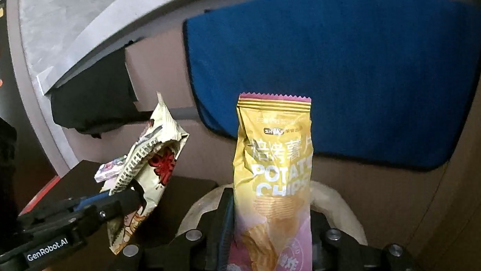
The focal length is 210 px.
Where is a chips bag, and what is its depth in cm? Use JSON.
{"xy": [271, 249], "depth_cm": 7.6}
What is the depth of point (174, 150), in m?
0.156
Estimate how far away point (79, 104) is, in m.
0.419
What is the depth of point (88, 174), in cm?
46.8
